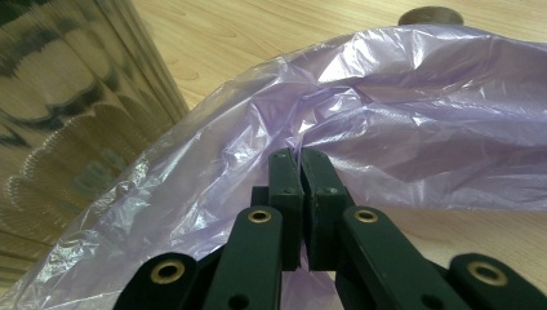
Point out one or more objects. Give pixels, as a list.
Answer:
- bin (71, 97)
- purple bag (413, 110)

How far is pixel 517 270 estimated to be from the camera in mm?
127

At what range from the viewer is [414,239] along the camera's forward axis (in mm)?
144

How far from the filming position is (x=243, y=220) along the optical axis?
0.225ft

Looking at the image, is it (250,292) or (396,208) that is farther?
(396,208)

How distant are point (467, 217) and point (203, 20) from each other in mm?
316

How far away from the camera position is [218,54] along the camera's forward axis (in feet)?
0.903

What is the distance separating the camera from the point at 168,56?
0.294m

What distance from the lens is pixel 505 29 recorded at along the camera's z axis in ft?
0.703

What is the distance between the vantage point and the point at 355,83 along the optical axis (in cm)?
13.5

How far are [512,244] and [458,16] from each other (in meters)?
0.194

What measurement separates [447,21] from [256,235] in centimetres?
26.3

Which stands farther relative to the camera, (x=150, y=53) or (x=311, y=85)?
(x=150, y=53)

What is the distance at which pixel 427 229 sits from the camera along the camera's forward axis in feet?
0.475

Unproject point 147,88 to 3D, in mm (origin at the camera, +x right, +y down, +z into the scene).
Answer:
(-79, -42, 176)

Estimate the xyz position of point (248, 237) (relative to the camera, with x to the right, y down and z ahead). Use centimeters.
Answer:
(-0.5, 1.8, 6.3)

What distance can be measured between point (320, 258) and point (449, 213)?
0.101 meters

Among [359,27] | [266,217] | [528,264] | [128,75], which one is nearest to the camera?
[266,217]
